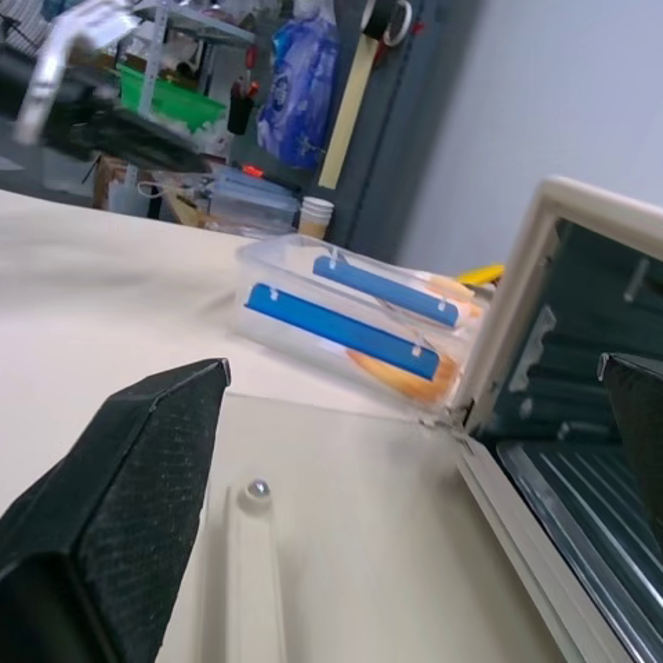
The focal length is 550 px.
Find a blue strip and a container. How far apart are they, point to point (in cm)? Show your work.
Blue strip: pixel (296, 311), depth ≈ 40.7 cm
Container: pixel (361, 318), depth ≈ 40.5 cm
Gap in the image plane ≈ 4.9 cm
Depth gap = 40.7 - 40.5 = 0.2 cm
Distance = sqrt(gap in the image plane^2 + depth gap^2) = sqrt(4.9^2 + 0.2^2) = 4.9 cm
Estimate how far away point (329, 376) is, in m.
0.427
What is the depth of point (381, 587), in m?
0.242
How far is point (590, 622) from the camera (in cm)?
22.0
